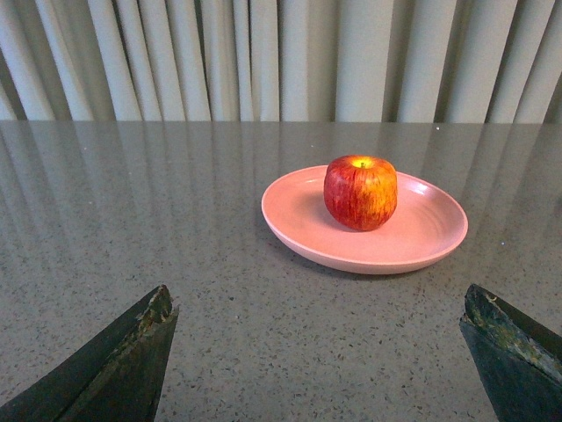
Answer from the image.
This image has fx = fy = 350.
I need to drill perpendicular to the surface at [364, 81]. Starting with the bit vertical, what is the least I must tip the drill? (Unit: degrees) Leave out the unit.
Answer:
85
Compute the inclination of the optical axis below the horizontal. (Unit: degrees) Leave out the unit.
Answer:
29
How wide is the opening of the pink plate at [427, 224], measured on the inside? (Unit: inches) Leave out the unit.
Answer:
7.3
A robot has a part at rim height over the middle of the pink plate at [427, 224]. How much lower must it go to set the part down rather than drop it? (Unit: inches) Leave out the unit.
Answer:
1.0
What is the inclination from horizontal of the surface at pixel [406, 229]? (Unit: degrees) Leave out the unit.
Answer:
4
